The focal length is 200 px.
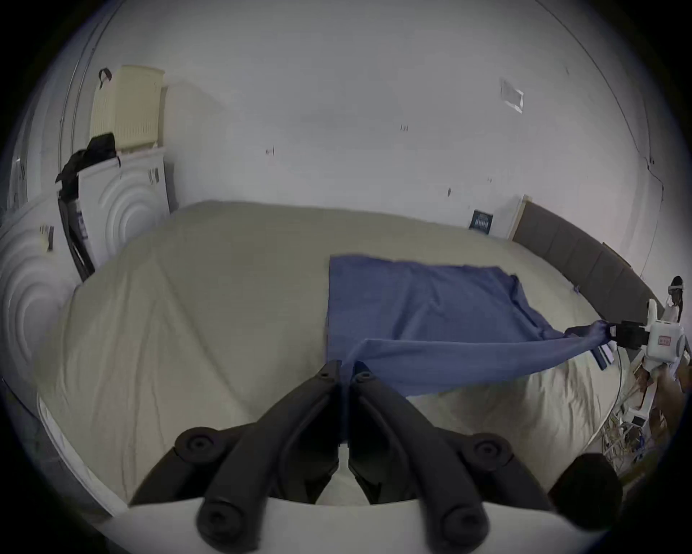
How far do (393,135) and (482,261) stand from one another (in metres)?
0.715

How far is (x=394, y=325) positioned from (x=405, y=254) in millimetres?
310

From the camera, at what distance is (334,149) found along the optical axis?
0.858 meters

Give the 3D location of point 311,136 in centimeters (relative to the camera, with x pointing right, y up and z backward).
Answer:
(-16.4, 67.2, -81.5)

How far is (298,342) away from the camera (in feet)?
0.958

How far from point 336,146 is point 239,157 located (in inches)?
19.54

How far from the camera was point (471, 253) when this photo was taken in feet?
2.326

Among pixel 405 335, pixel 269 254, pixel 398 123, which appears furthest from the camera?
pixel 398 123

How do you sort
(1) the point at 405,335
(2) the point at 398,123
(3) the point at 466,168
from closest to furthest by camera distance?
(1) the point at 405,335 < (2) the point at 398,123 < (3) the point at 466,168

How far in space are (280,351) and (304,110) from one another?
1009 mm

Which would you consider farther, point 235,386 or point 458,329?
point 458,329

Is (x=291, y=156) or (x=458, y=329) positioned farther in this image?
(x=291, y=156)

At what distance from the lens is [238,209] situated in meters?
0.820

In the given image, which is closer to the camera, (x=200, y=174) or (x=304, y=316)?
(x=304, y=316)

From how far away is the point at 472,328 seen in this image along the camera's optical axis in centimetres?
35.8

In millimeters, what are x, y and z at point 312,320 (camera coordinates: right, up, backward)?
(-56, -70, -333)

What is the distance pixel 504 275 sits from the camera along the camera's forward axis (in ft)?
1.653

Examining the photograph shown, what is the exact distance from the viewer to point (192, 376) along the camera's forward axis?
206 millimetres

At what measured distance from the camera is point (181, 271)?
0.383 metres

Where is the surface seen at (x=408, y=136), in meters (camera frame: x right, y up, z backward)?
(0.308, 0.704, -0.832)

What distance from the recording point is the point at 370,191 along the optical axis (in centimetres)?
98.7

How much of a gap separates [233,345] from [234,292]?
0.422 ft

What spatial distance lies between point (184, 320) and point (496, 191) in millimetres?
1553
